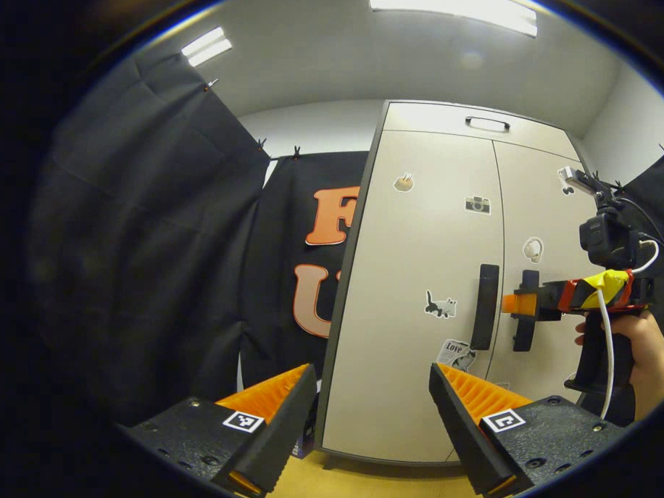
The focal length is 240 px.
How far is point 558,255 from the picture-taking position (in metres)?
0.268

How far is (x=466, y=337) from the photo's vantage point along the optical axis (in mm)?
294

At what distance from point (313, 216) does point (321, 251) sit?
0.657 ft

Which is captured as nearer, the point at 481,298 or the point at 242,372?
the point at 481,298

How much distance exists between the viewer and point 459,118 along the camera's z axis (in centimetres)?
43.7

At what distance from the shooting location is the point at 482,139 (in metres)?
0.394

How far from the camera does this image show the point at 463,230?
0.348 meters

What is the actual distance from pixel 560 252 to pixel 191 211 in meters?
1.143

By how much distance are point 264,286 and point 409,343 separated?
818 mm

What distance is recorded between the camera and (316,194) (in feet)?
3.583

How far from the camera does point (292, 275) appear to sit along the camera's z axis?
99.7 centimetres

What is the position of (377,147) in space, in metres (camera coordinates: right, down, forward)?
(0.092, -0.258, 0.465)

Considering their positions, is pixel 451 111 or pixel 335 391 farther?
pixel 451 111

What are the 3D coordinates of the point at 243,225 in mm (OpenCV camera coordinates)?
(-439, -132, 1078)

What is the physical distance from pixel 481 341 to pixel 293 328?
0.807 metres

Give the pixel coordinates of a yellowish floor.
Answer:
[376,489]

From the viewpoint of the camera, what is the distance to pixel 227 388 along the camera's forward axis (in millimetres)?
819

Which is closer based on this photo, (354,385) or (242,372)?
(354,385)
